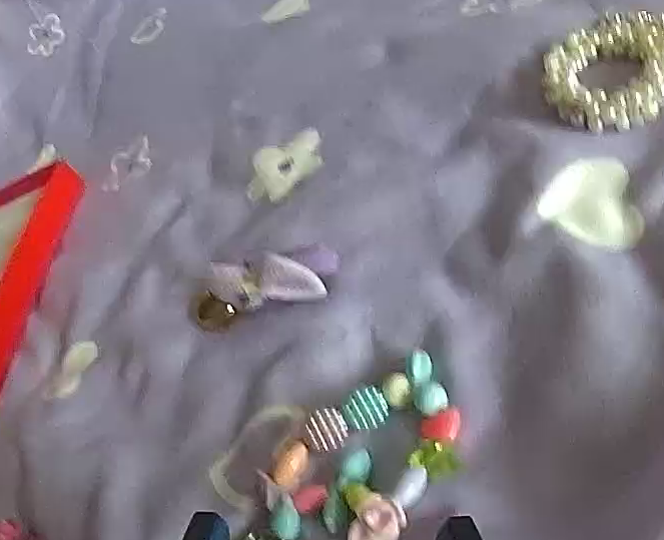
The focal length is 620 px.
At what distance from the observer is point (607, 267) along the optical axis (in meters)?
0.176

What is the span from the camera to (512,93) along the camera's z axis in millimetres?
240

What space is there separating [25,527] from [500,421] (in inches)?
7.61

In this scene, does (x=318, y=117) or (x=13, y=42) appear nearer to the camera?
(x=318, y=117)

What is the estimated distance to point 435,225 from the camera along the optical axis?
22.0 cm

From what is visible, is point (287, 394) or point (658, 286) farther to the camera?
point (287, 394)

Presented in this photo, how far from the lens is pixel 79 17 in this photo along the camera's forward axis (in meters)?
0.513

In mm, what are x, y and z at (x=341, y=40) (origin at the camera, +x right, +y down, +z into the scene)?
(5, -128, 326)

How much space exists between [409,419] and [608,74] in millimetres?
159

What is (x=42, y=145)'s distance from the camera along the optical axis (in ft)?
1.587

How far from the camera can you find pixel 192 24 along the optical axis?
42.6 centimetres

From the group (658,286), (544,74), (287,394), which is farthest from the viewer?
(544,74)

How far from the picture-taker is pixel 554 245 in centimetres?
19.0

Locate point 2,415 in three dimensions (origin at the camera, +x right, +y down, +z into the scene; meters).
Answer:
(-0.169, 0.069, 0.277)

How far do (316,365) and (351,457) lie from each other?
0.041 metres

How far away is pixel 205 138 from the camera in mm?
342

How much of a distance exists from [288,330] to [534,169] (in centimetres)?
10.5

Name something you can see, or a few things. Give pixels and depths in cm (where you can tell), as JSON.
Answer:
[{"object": "bead necklace", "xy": [369, 456]}, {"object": "lilac bow clip", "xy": [269, 286], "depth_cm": 21.8}, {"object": "pearl bracelet", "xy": [619, 68]}]
